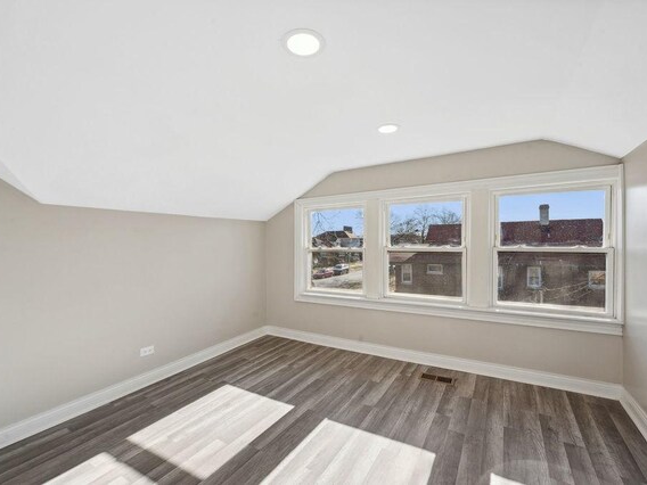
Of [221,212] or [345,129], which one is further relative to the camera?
[221,212]

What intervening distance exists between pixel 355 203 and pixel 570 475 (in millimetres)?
3174

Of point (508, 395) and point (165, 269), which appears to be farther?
point (165, 269)

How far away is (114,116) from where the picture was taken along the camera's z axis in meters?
1.89

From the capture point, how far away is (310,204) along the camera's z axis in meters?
4.31

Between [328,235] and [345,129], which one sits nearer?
[345,129]

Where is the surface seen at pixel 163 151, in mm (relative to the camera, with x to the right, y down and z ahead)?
(-1276, -725, 2390)

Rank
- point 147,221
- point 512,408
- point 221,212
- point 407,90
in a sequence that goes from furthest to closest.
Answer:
point 221,212 → point 147,221 → point 512,408 → point 407,90

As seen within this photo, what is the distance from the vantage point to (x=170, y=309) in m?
3.39

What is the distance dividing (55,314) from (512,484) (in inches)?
141

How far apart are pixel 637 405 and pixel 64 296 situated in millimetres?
4821

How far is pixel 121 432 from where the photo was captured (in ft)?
7.70

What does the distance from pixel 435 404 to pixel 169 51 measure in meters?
3.24

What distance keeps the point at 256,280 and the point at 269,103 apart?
3011 millimetres

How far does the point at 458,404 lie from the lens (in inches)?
103

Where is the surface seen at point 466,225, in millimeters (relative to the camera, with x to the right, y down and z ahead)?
(1642, -189, 3315)

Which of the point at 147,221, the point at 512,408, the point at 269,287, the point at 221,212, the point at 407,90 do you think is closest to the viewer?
the point at 407,90

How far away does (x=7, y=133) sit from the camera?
1777 millimetres

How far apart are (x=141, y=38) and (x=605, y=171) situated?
367cm

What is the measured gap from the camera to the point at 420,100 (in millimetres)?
2113

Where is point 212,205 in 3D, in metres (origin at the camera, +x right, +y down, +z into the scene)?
(-1.31, -0.44, 3.54)

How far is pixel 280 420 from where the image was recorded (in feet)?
8.10

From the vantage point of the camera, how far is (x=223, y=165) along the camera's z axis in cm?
287
